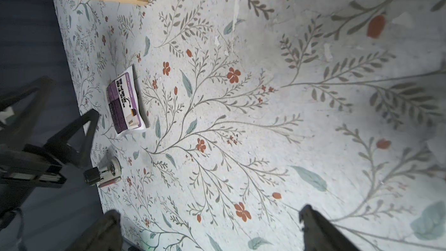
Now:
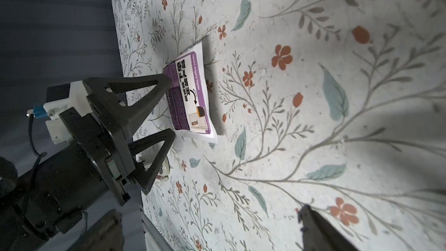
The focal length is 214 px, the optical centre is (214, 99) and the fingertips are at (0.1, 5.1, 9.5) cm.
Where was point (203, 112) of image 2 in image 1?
[135, 112]
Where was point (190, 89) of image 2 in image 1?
[126, 98]
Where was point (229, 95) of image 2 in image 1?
[147, 97]
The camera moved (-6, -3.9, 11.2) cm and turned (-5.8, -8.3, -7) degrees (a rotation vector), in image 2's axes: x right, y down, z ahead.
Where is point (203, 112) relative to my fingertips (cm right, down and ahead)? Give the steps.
Same point in image 1: (135, 112)
Lens distortion: small
Corrected for the turn = (135, 112) rotated by (5.8, 8.3, 7) degrees = (169, 83)
Shift in x = 169 - 203 = -34 px
Pixels from centre = 169 - 214 = -45 px
Depth = (focal length · move right - pixels from centre · move ahead) / shift = (214 · (-6) - (-45) · 11.2) / (-34) = (-1284 - (-504)) / (-34) = -780 / (-34) = 22.9 cm
Right of the camera = (x - centre x) · depth / focal length = (203 - 214) · 22.9 / 214 = -1.2 cm
Down from the camera = (y - centre y) · depth / focal length = (112 - 99) · 22.9 / 214 = 1.4 cm
Offset = (right, down, depth) - fingertips = (-1.2, 1.4, 22.9) - (0.1, 5.1, 9.5) = (-1.3, -3.7, 13.4) cm
Between the fingers? no
